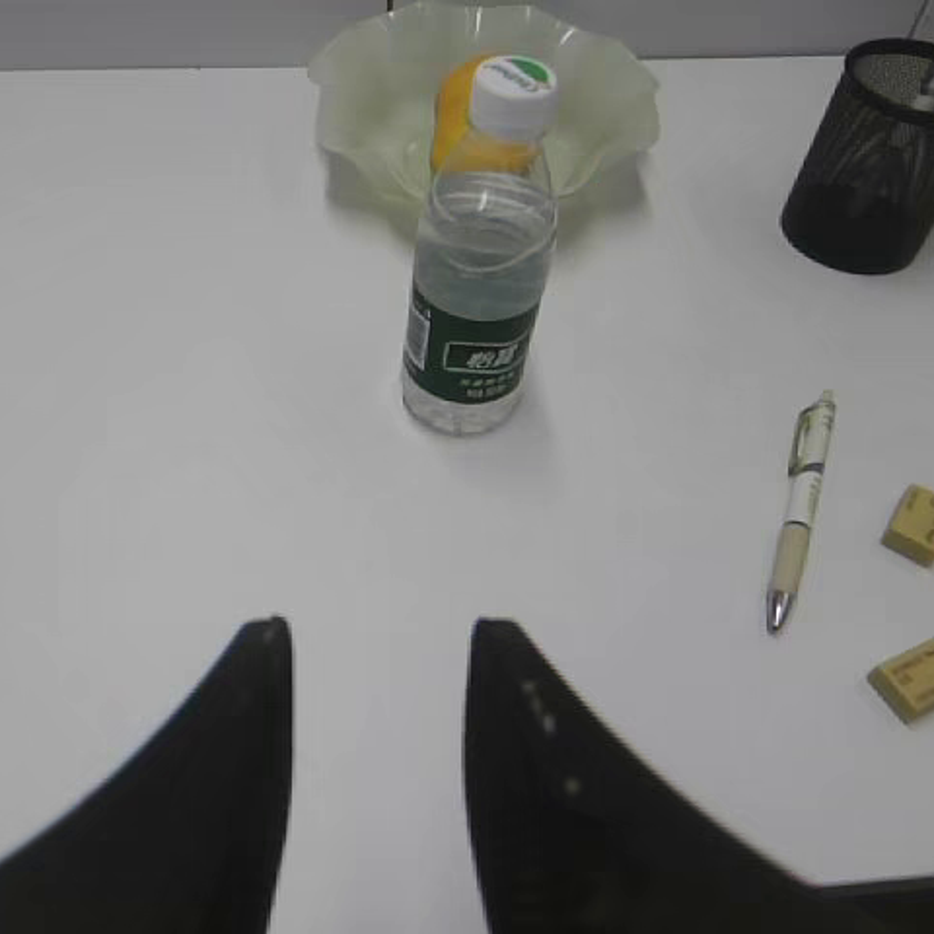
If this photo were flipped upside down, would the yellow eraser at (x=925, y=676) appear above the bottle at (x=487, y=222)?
yes
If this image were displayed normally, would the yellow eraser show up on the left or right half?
right
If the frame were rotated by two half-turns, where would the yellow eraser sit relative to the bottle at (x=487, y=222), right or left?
right
